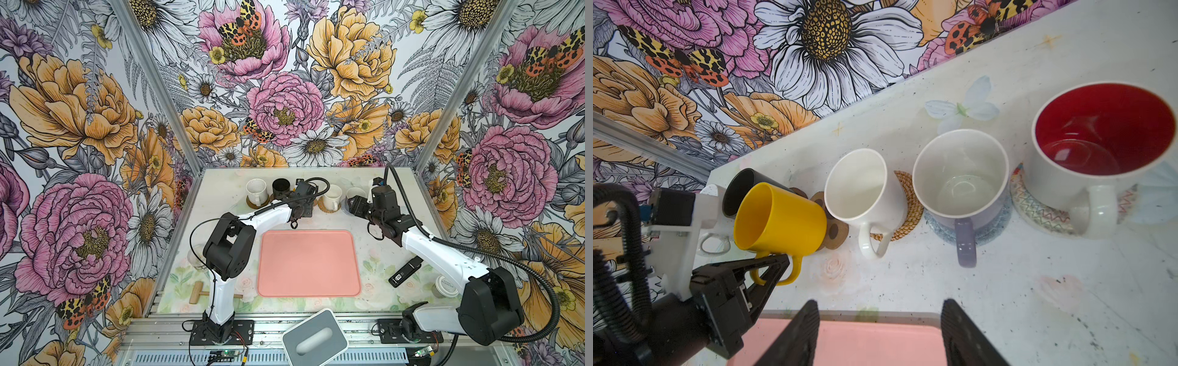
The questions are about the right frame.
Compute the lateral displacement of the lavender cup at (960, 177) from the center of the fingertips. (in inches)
right 4.3
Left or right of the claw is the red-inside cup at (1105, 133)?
right
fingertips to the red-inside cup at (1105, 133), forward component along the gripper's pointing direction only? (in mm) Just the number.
129
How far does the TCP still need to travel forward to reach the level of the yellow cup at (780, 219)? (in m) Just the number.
0.146
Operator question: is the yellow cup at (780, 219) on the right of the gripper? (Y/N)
N
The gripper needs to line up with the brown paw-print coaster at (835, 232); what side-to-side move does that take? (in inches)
left 2.8
